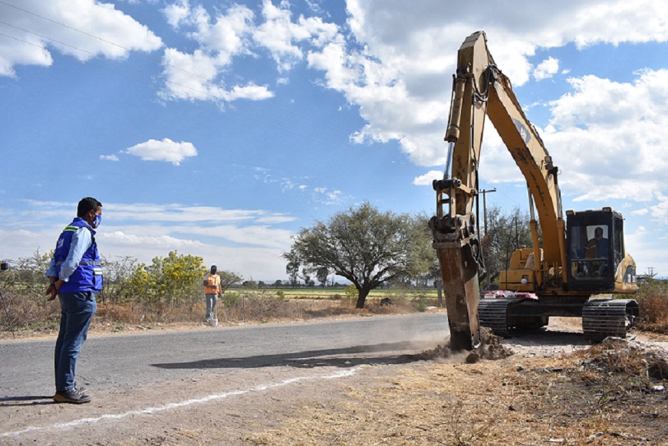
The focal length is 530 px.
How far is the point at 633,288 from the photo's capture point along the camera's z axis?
45.4 ft

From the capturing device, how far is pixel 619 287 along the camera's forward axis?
12734mm

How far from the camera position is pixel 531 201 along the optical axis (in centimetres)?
1318

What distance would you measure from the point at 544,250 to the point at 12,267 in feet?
46.4

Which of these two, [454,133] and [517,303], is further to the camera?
[517,303]

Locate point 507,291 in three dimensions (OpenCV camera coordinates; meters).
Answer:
(4.80, 1.90, 14.73)

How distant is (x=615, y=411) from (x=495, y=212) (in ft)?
134

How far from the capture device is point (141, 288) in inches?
682

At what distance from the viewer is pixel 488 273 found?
40.5 m

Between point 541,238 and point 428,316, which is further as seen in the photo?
point 428,316

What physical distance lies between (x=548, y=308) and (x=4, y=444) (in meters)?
12.1

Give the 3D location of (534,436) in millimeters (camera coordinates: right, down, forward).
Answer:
(1670, 1782, 4441)

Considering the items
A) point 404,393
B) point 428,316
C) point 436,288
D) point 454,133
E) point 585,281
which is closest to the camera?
point 404,393

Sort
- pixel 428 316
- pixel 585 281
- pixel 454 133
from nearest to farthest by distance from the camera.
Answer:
pixel 454 133 < pixel 585 281 < pixel 428 316

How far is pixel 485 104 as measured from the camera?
10414 millimetres

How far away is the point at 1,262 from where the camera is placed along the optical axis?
12.2 metres

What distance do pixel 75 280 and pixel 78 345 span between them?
2.18 ft

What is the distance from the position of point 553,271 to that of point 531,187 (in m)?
2.32

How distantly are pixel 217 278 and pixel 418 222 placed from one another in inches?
642

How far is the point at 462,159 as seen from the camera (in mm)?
9234

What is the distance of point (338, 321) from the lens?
802 inches

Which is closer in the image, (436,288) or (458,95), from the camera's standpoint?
(458,95)

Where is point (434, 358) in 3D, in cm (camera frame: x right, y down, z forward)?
(165, 222, 873)
